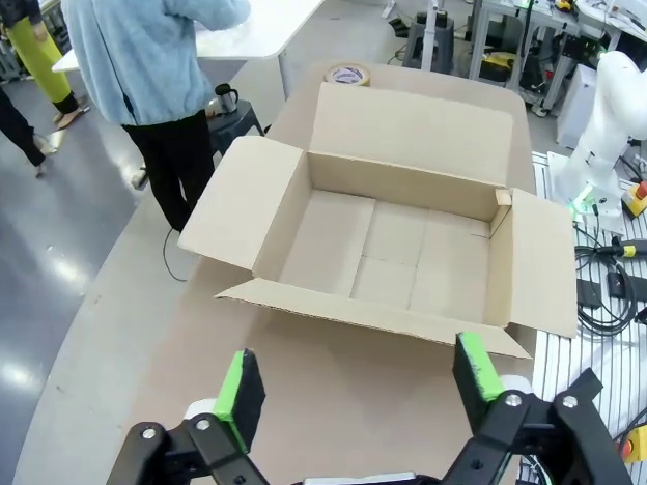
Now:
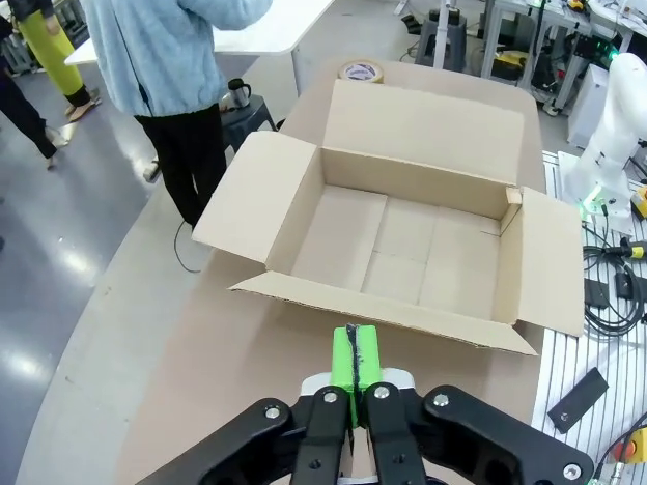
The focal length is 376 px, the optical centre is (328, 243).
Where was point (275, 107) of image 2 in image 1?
[262, 112]
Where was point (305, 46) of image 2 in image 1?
[292, 50]
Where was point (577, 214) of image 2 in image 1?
[567, 214]
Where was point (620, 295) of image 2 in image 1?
[613, 295]
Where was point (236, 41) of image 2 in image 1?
[224, 46]
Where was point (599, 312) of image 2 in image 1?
[592, 312]
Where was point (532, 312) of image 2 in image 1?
[524, 314]
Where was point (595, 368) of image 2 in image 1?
[589, 368]
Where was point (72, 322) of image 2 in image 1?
[62, 331]
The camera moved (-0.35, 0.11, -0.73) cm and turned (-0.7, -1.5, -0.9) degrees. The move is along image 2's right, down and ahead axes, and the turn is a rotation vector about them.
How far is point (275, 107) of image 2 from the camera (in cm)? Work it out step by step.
Match in image 1: (262, 112)
Lens distortion: too large to triangulate
Estimated depth ≈ 225.6 cm
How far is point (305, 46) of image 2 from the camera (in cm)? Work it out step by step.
Match in image 1: (292, 50)
Lens distortion: too large to triangulate
Estimated depth ≈ 265.6 cm
